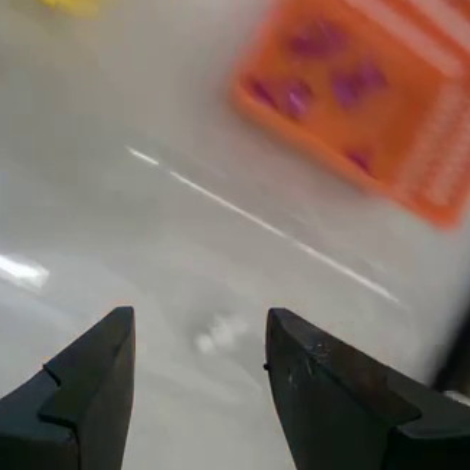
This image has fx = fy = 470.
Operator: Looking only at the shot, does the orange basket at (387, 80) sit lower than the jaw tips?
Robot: No.
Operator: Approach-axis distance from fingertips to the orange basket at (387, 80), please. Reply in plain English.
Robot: The orange basket at (387, 80): 221 mm.
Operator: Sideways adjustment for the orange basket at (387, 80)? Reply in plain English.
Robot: 129 mm to the right, roughly.
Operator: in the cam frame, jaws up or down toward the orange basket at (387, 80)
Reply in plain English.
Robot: Up from the camera's view.
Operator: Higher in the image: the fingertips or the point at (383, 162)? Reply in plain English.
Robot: The point at (383, 162) is higher in the image.
